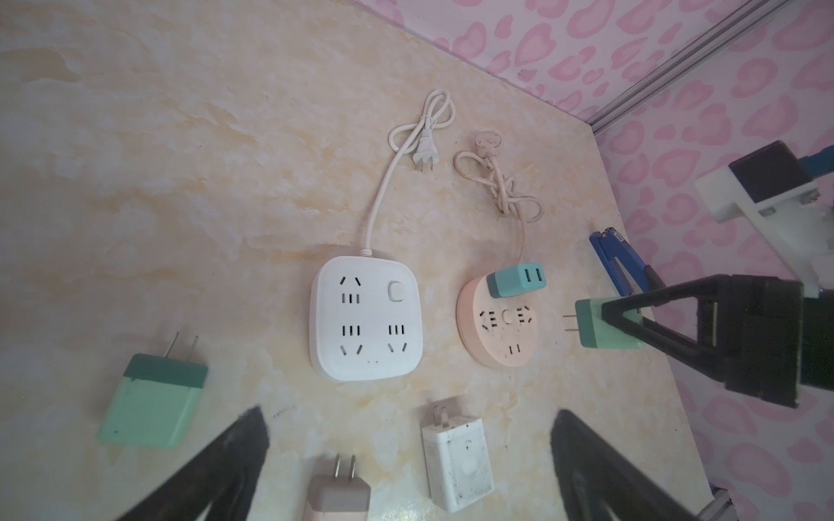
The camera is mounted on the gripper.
If you had to nudge the plug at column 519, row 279 out of the gripper's reach, which direction, left or right, in the camera frame would you nudge it?
right
Seen from the camera, to align the gripper with the white charger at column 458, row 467, should I move the gripper left or right?
right
